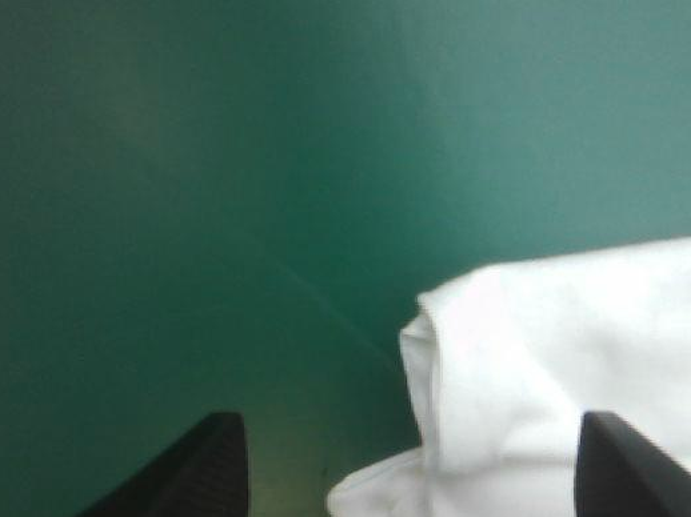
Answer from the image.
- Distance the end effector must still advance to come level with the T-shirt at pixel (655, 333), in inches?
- 1.9 inches
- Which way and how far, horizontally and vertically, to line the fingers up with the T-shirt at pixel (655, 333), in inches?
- Right: 2.3 inches and up: 0.1 inches
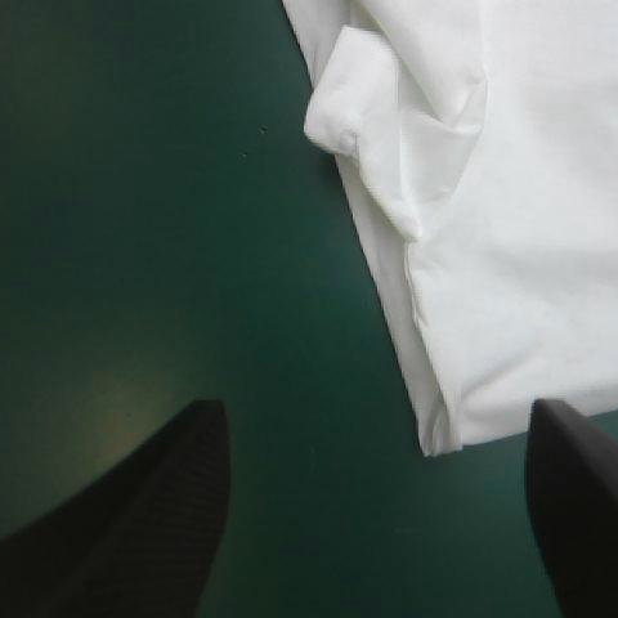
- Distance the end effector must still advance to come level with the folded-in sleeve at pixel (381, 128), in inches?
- 6.2 inches
